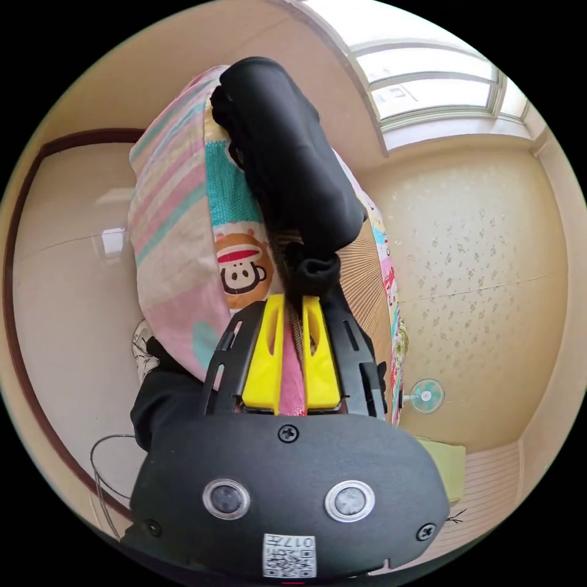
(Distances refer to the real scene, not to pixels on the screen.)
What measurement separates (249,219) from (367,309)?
0.50 metres

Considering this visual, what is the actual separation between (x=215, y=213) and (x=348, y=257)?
376 millimetres

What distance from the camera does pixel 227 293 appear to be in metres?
0.17

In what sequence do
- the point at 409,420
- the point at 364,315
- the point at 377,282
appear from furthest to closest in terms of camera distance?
the point at 409,420, the point at 377,282, the point at 364,315

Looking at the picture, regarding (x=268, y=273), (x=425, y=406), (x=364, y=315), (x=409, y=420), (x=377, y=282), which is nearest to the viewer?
(x=268, y=273)

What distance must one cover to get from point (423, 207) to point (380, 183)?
0.47 m

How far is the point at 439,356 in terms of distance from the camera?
1.34 m

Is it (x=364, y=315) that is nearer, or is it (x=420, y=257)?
(x=364, y=315)

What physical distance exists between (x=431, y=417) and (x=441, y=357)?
2.995 feet

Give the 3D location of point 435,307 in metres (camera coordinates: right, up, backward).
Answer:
(1.299, -0.067, -1.306)

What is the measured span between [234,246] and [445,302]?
1.79 m

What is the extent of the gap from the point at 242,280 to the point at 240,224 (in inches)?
2.33

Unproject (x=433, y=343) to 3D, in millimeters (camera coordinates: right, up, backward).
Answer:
(1367, -435, -1369)

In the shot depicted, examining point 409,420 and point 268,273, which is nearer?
point 268,273

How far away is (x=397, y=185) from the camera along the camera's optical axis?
4.017 feet

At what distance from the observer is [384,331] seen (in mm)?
764

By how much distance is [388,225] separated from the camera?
4.575 ft

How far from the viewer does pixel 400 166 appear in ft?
3.75

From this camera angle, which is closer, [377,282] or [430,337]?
[377,282]

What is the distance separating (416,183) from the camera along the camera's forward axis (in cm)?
111.2

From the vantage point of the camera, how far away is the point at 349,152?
105.5 cm

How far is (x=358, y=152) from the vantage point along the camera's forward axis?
3.453ft

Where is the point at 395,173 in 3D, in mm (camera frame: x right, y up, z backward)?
(935, 1174, -1193)
